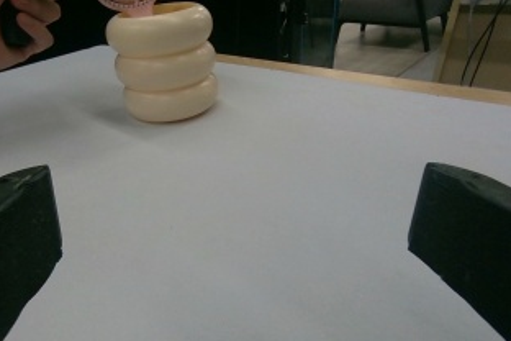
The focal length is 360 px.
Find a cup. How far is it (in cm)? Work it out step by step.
Position in the image: (164, 64)
Opposite edges: (114, 67), (214, 57)
Size in pixels = sqrt((214 - 114)**2 + (67 - 57)**2) = 100 px
Actual size ~ 9.7 cm
Depth = focal length * actual size / size in pixels = 360 * 9.7 / 100 = 34.9 cm
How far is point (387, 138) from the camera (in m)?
0.296
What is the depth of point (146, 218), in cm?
23.4
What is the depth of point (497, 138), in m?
0.278
